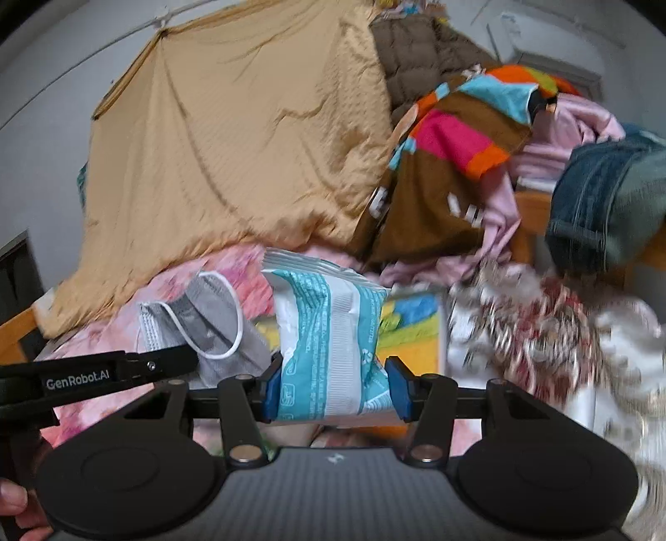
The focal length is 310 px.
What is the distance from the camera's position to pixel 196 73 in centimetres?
84.6

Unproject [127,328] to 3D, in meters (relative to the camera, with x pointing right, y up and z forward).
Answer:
(-0.484, -0.090, 0.587)

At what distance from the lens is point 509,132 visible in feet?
1.223

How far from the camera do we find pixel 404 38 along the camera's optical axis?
574 mm

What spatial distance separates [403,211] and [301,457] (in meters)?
0.476

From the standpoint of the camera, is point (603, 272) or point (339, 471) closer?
point (339, 471)

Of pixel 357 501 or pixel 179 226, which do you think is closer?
pixel 357 501

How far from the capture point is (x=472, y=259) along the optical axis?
0.405 m

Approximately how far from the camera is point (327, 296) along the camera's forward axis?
0.414 feet

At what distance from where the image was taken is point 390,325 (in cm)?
43.5

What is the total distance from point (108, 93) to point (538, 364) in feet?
5.174

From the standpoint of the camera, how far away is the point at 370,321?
0.425ft

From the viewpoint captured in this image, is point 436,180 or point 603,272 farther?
point 436,180

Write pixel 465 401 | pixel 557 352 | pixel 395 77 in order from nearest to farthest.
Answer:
pixel 465 401 → pixel 557 352 → pixel 395 77

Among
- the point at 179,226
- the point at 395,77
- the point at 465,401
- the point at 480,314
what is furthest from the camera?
the point at 179,226

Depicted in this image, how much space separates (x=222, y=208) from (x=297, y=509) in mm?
836

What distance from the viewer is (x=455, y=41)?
64.4 cm

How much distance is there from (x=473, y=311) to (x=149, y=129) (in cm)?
108.9

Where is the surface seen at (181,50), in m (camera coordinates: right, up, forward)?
(-0.623, 0.953, 0.833)

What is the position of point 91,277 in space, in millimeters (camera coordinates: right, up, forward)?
(-786, 39, 756)

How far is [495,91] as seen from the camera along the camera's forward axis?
1.225ft

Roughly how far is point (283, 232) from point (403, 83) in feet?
1.477

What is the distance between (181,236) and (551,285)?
786 mm
